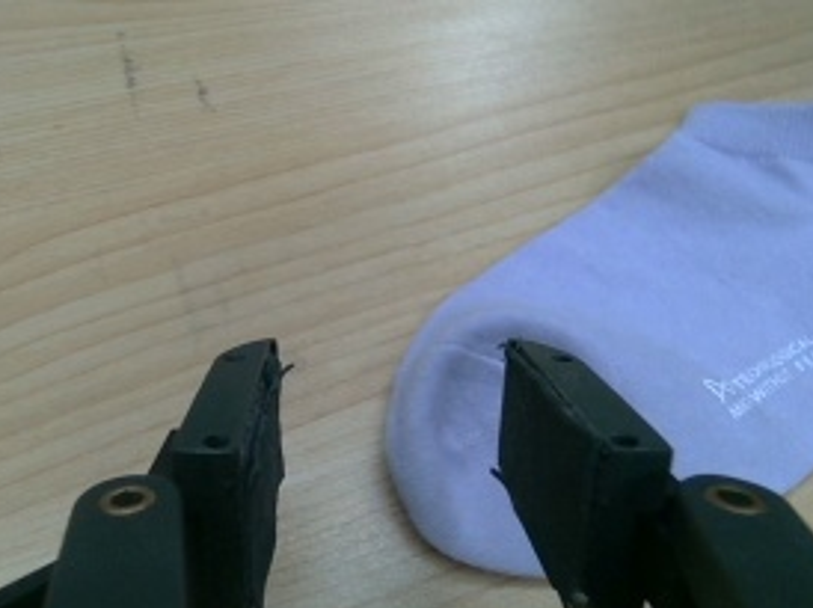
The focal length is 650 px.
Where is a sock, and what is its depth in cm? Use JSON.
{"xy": [743, 286], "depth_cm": 16.3}
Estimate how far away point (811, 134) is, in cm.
17.9
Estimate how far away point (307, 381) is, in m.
0.153
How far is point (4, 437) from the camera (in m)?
0.145
